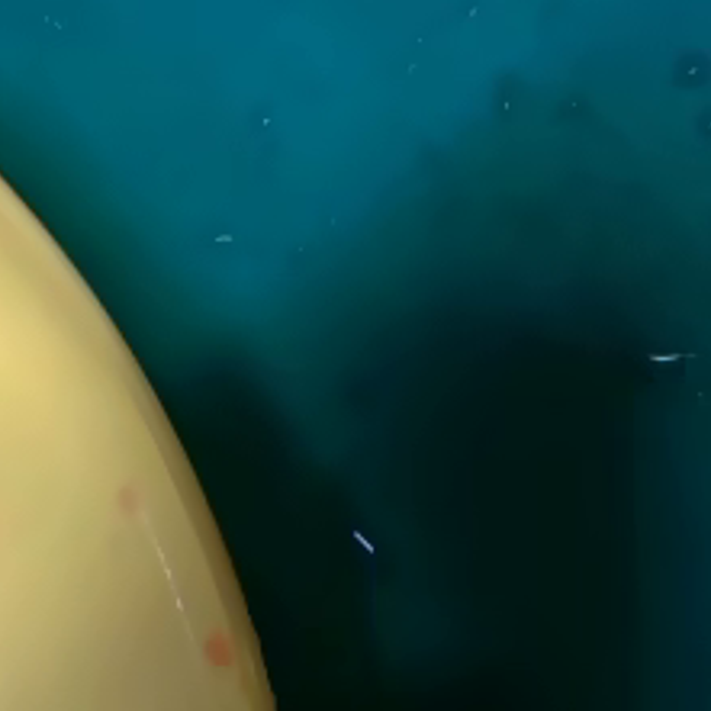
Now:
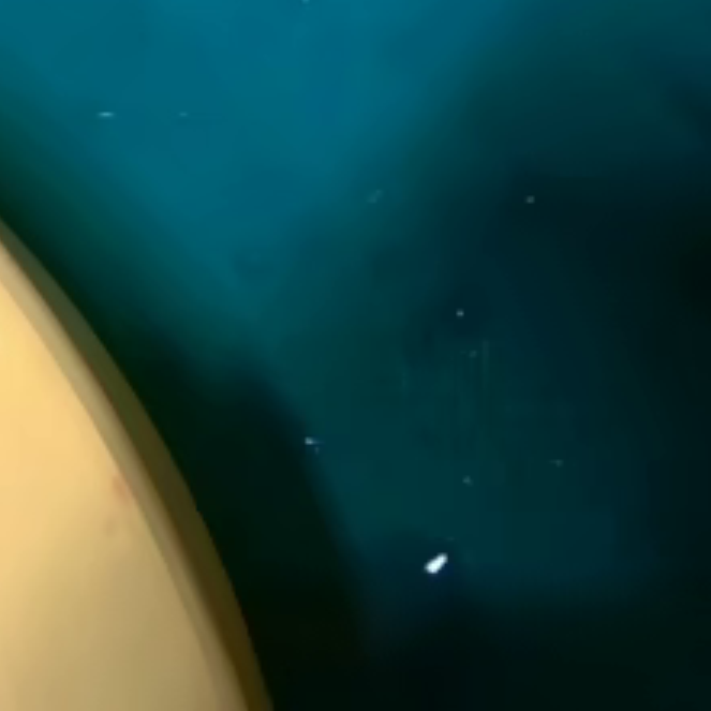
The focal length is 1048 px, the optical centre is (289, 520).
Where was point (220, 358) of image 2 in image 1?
[307, 468]
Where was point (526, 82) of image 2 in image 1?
[629, 251]
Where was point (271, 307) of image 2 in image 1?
[365, 425]
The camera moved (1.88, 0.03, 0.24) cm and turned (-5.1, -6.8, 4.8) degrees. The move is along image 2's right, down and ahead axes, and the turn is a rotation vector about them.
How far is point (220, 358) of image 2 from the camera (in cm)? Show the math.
In image 1: (307, 468)
Lens distortion: small
Corrected for the turn = (307, 468) rotated by (5.1, 6.8, -4.8) degrees = (424, 366)
Shift in x = 424 - 220 = 204 px
Pixels from centre = 424 - 289 = 135 px
Depth = (focal length × move right - pixels from centre × move ahead) / shift = (1048 × 1.88 - 135 × 0.24) / 204 = (1970.24 - 32.4) / 204 = 1937.84 / 204 = 9.5 cm
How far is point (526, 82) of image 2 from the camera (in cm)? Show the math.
In image 1: (629, 251)
Lens distortion: small
Corrected for the turn = (629, 251) rotated by (5.1, 6.8, -4.8) degrees = (755, 98)
Shift in x = 755 - 526 = 229 px
Pixels from centre = 755 - 289 = 466 px
Depth = (focal length × move right - pixels from centre × move ahead) / shift = (1048 × 1.88 - 466 × 0.24) / 229 = (1970.24 - 111.84) / 229 = 1858.4 / 229 = 8.1 cm
